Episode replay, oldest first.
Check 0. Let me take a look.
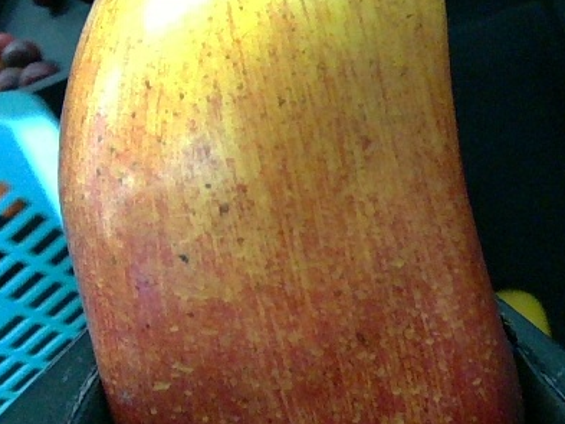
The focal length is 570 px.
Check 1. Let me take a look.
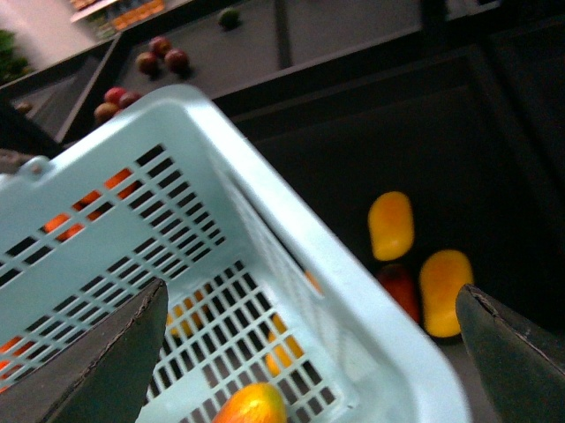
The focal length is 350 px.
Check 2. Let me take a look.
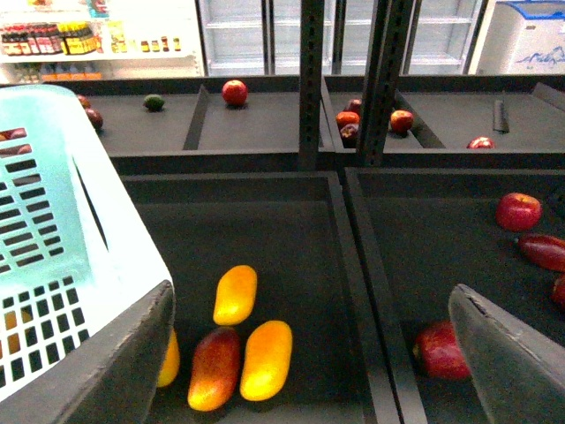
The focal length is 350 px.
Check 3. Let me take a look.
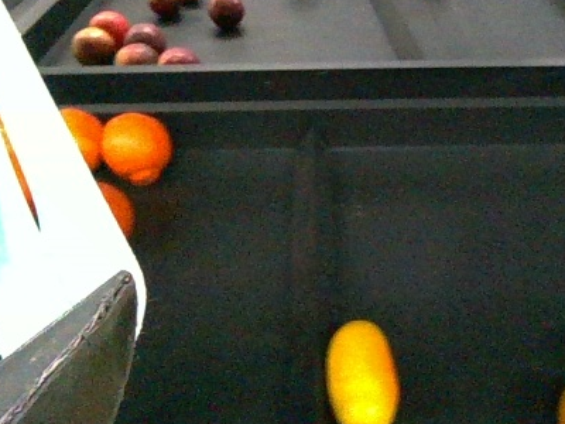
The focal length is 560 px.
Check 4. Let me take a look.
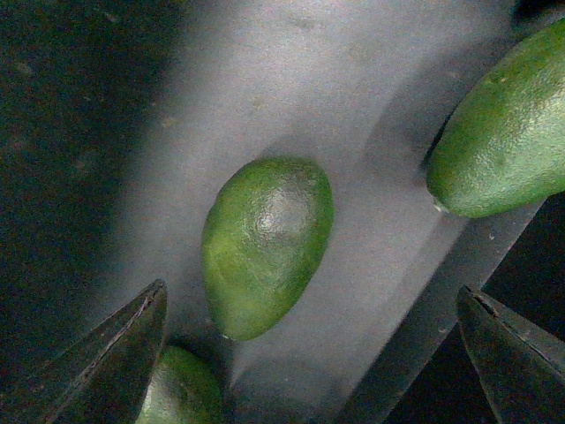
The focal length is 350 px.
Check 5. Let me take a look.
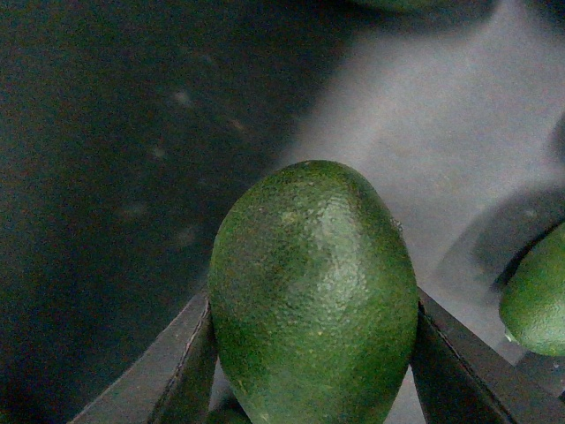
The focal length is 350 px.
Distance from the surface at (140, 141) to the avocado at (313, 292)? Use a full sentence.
The segment joining the avocado at (313, 292) and the surface at (140, 141) has a length of 19.4 centimetres.
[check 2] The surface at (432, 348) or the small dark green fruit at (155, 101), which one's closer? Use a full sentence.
Depth-wise, of the small dark green fruit at (155, 101) and the surface at (432, 348), the nearer is the surface at (432, 348).
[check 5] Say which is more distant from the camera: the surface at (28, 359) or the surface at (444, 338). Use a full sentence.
Of the surface at (28, 359) and the surface at (444, 338), the more distant from the viewpoint is the surface at (28, 359).
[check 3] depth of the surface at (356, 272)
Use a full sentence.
The surface at (356, 272) lies at roughly 64.4 centimetres from the camera.
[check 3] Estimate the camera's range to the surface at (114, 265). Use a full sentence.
The distance from the camera to the surface at (114, 265) is 20.5 centimetres.
